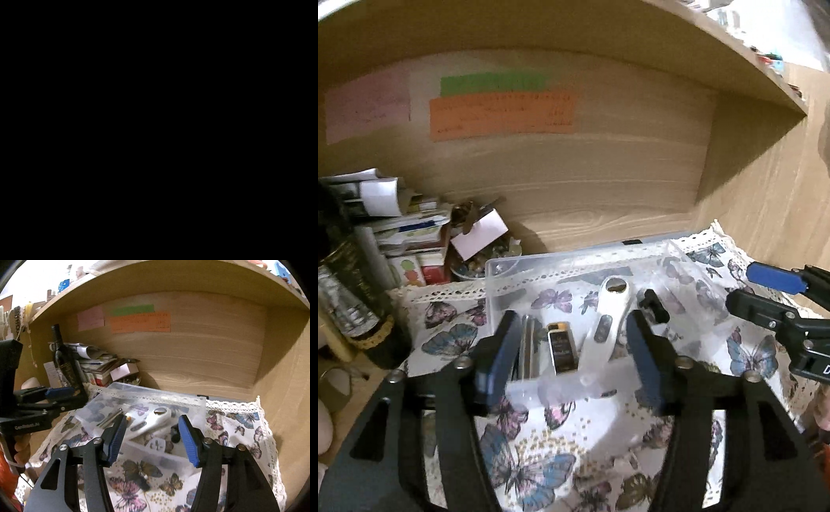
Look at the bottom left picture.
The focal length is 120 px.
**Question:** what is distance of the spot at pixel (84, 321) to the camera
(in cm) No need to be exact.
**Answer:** 38

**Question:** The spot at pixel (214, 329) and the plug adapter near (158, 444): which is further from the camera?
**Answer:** spot at pixel (214, 329)

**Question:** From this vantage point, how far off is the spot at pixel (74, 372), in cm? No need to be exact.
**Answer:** 32

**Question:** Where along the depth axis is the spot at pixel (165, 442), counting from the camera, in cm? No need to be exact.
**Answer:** 25

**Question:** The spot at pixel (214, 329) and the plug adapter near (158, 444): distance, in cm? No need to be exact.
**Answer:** 34

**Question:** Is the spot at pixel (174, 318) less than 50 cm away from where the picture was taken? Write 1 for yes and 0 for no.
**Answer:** 1

